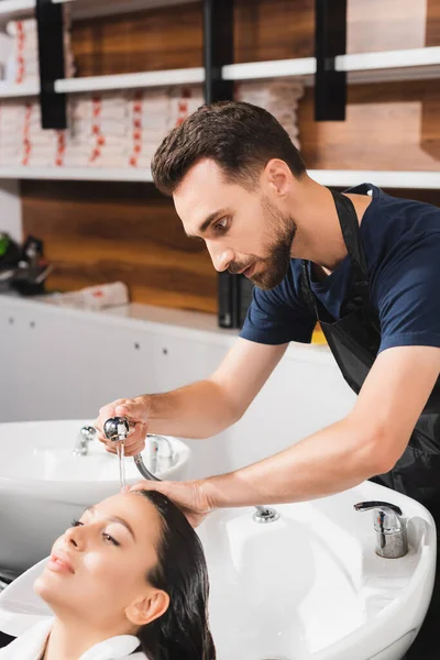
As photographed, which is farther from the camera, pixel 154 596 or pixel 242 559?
pixel 242 559

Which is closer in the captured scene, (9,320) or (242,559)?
(242,559)

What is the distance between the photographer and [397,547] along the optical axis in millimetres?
1317

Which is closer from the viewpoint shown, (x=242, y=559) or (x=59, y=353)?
(x=242, y=559)

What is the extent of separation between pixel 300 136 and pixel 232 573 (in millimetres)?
1819

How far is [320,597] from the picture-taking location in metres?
1.35

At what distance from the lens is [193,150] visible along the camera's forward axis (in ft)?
4.42

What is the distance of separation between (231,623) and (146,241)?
2225mm

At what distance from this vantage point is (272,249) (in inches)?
55.9

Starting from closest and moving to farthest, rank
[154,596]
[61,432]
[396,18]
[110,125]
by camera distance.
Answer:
[154,596] < [61,432] < [396,18] < [110,125]

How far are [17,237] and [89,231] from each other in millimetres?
459

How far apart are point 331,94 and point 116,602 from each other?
5.74 feet

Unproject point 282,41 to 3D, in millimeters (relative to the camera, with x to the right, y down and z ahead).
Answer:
(204, -948, 2842)

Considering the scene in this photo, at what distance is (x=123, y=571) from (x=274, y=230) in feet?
1.93

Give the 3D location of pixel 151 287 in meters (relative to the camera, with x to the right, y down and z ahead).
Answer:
(-0.27, -0.17, 3.44)

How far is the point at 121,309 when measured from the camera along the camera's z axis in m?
3.34

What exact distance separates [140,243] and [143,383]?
67cm

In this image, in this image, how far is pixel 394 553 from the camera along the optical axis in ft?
4.33

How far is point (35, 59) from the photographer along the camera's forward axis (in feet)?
10.4

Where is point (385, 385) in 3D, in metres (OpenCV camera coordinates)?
(0.24, 0.08, 1.23)

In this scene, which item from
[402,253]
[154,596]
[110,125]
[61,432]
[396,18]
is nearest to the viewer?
[154,596]

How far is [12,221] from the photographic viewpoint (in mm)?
3867

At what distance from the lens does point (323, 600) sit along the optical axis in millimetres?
1346
